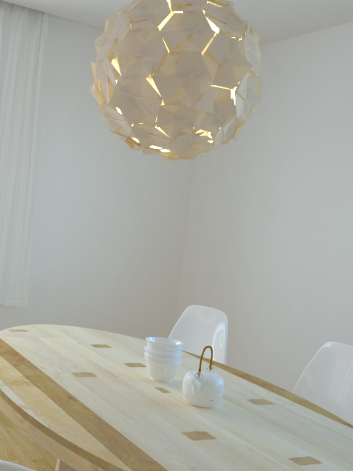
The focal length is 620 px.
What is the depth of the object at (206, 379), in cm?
221.0
